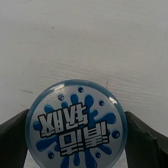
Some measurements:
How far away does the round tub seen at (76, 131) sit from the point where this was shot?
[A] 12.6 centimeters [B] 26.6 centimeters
A
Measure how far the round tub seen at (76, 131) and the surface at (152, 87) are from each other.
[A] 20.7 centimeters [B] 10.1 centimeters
B
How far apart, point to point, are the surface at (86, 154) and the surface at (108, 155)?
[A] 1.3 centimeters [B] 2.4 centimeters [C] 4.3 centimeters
A
